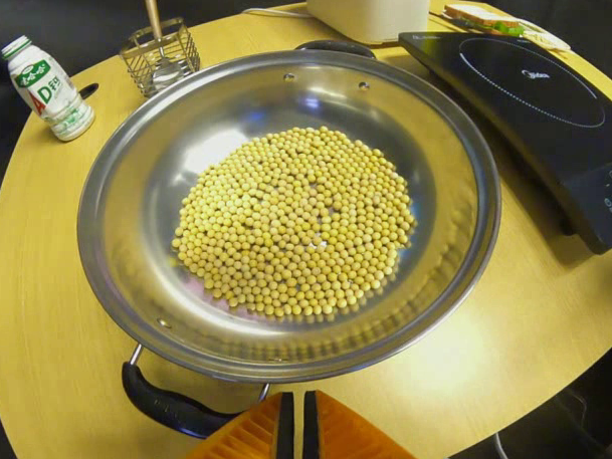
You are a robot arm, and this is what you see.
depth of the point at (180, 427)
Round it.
Looks like 13 centimetres.
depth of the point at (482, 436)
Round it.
Looks like 15 centimetres.
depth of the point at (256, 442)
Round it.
Looks like 9 centimetres.
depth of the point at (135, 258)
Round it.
Looks like 18 centimetres.
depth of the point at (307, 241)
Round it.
Looks like 21 centimetres.
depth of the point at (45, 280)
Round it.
Looks like 23 centimetres.
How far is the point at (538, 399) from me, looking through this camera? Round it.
Around 16 centimetres.
